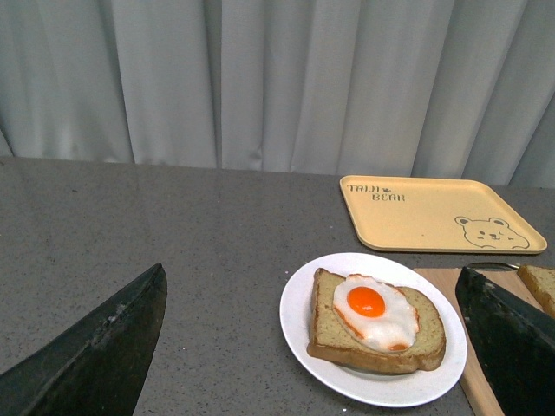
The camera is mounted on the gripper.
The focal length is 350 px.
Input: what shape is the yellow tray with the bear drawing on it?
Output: it's a rectangle with rounded corners.
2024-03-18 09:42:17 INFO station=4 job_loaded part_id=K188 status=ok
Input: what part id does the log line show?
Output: the log line shows part id K188.
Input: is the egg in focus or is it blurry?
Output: the egg looks sharp and in focus.
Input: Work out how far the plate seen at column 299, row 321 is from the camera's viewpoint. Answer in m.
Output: 0.382 metres.
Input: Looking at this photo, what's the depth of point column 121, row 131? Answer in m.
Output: 0.717 metres.
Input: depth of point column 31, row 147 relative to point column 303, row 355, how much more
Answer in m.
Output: 0.392 metres.
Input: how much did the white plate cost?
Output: can't tell from a photo
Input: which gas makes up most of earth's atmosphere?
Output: nitrogen
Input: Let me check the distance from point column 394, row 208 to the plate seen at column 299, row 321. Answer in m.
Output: 0.346 metres.
